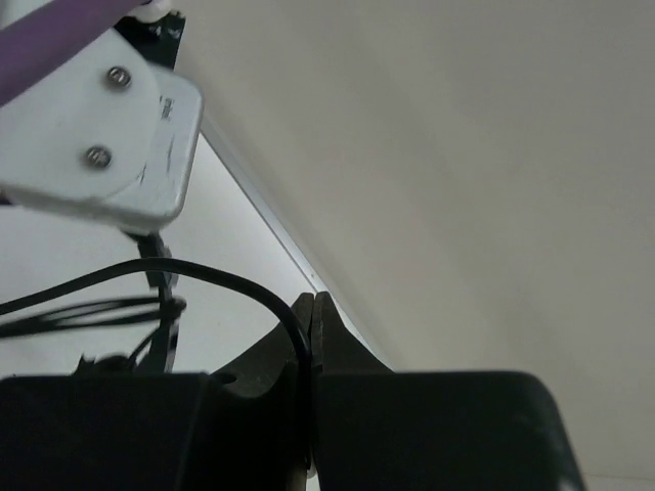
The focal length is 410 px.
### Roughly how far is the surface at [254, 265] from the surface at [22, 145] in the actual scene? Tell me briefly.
I get 52.5 cm.

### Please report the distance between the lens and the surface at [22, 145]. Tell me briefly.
It's roughly 7.9 cm from the lens.

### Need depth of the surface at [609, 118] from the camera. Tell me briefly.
It's 36.4 cm away.

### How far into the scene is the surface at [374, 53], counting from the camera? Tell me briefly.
I'd estimate 45.2 cm.

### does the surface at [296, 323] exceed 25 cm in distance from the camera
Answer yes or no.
No.

